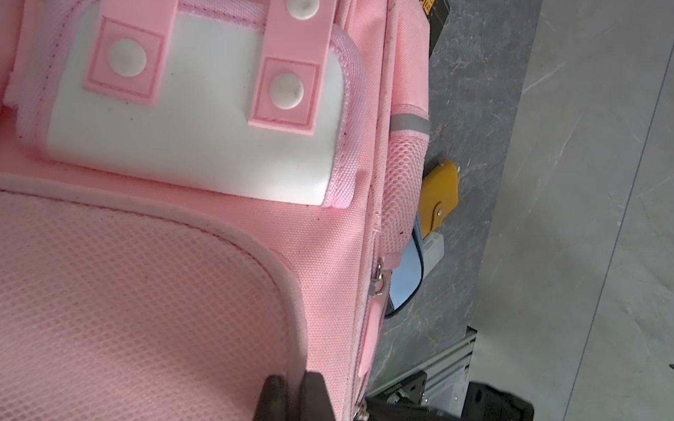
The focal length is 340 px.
quick q: point 542,36 under 170 cm from the cam?
[A] Yes
[B] No
A
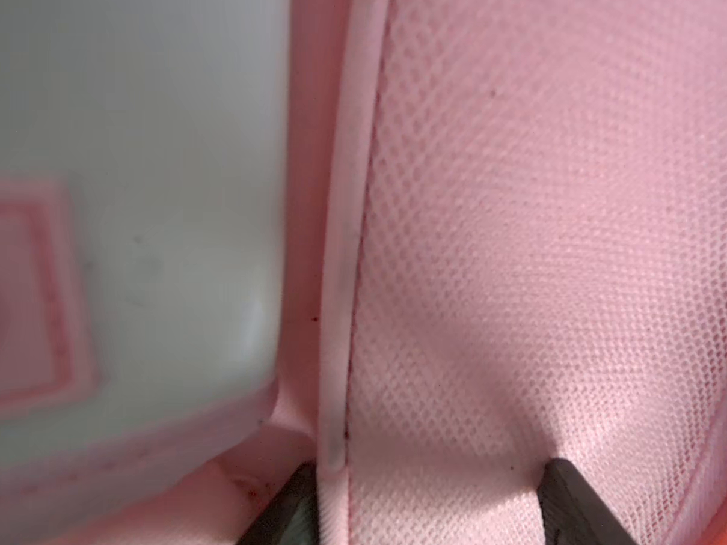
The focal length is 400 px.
quick q: point 444,497 under 20 cm from the cam?
[A] Yes
[B] No
A
